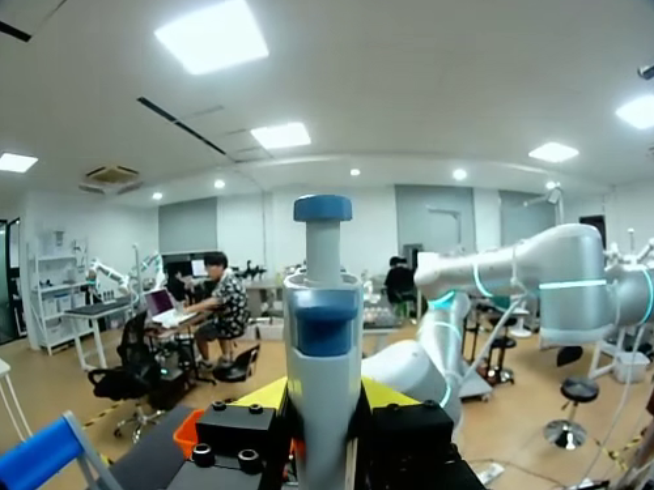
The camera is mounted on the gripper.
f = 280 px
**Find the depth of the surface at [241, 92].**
About 2.05 m

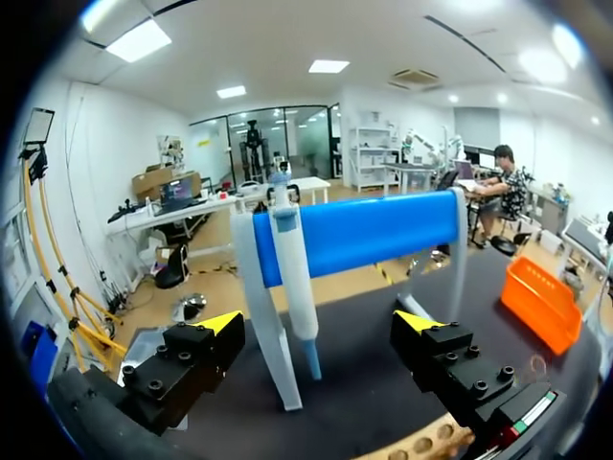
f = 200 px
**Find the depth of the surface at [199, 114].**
About 4.08 m

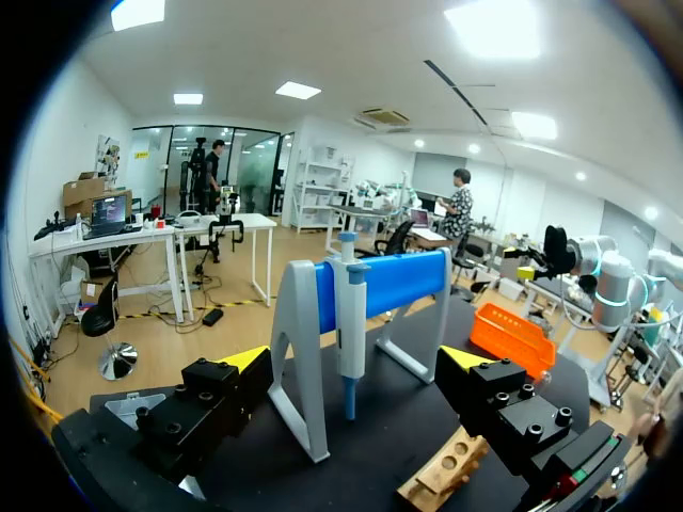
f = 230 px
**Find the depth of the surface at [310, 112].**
About 3.84 m

